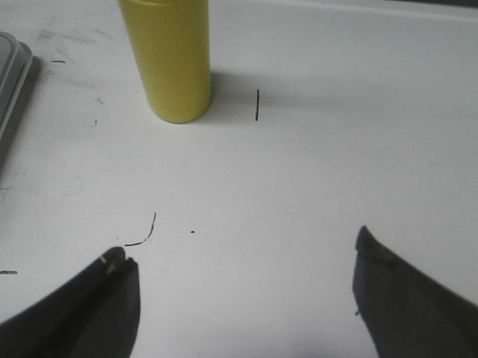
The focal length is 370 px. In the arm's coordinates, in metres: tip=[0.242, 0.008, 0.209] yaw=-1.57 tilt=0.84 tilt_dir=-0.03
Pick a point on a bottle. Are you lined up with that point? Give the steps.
Bottle: at (168, 30)
Going straight down, the gripper lands at: (238, 326)
Offset right in the picture ≈ -0.045 m
Offset up in the picture ≈ 0.172 m
Picture right, in the arm's axes = (cos(yaw), sin(yaw)) = (cos(-1.57), sin(-1.57)) = (0.001, -1.000)
Picture up, in the arm's axes = (-sin(yaw), cos(yaw)) = (1.000, 0.001)
Move = offset right × picture right + offset up × picture up = -0.045 × (0.001, -1.000) + 0.172 × (1.000, 0.001) = (0.172, 0.045) m
New position = tip + move = (0.242, 0.008) + (0.172, 0.045) = (0.414, 0.053) m
Distance to move = √(0.172² + 0.045²) = 0.178 m
Lined up (within 0.02 m)? 0.178 ≥ 0.02, so no
